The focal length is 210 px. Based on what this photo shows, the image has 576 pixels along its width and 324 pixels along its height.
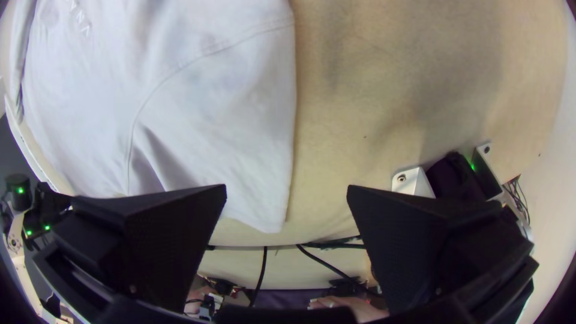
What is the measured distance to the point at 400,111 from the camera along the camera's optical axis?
11.9cm

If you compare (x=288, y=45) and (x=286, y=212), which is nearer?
(x=288, y=45)

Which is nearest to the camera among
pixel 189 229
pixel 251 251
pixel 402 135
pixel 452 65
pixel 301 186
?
pixel 189 229

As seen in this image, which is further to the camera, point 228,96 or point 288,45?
point 228,96

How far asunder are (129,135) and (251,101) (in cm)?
12.9

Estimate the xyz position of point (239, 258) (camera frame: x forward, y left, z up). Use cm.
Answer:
(31.4, 8.7, -21.6)

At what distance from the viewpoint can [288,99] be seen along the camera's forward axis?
0.119 m

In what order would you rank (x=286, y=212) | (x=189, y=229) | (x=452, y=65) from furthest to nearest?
(x=286, y=212) → (x=452, y=65) → (x=189, y=229)

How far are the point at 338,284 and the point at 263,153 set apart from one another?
0.505 m

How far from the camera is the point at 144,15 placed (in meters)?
0.087

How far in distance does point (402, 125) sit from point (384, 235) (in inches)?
3.21

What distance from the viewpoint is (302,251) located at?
0.235 meters

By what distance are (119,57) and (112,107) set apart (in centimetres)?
5.2

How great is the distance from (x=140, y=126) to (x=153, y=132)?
1.6 cm

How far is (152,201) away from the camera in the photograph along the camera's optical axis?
56 millimetres

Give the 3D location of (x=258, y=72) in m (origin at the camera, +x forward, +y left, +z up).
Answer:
(0.111, 0.017, 0.036)

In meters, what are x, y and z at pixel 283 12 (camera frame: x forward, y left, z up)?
(0.089, 0.003, 0.062)

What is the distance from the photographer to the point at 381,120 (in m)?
0.124

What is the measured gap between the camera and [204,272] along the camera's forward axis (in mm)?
457

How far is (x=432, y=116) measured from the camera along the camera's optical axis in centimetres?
11.8

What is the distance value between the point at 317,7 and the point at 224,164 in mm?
128

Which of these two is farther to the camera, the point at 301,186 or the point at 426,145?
the point at 301,186

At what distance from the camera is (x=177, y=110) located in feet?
0.424
